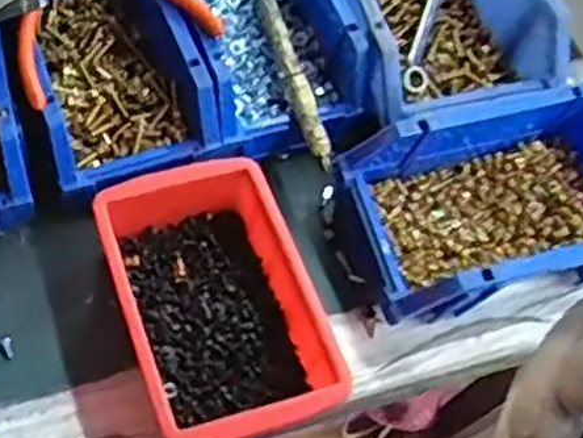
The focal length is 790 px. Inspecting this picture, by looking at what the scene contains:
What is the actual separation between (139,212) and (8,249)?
8.3 centimetres

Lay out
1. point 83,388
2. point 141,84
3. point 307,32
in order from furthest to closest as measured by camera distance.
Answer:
point 307,32 → point 141,84 → point 83,388

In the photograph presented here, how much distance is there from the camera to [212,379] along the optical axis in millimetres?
428

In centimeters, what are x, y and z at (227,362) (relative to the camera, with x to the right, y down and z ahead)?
(-3.6, 7.8, 43.4)

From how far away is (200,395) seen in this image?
42.4 centimetres

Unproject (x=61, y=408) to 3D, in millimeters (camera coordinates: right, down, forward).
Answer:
(-125, 103, 419)

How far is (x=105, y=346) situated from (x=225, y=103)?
0.510ft

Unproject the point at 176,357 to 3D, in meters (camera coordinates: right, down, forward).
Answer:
(-0.063, 0.075, 0.429)

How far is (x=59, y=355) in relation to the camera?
432 mm

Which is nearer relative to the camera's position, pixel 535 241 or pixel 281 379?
pixel 281 379

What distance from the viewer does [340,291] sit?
19.11 inches

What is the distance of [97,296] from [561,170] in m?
0.288

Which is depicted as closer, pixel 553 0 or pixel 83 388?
pixel 83 388

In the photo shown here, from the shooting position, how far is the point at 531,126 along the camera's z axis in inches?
19.96

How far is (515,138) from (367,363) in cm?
16.8

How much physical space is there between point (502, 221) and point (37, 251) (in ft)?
0.910

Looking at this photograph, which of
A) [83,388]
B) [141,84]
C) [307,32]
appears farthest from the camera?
[307,32]

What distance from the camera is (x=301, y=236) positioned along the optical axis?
1.639 feet

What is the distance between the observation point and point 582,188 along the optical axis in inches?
20.03

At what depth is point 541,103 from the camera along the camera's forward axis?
0.484m

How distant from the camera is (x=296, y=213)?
50.9 centimetres

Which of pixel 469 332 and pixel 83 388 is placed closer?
pixel 83 388

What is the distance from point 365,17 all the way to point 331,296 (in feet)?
0.555
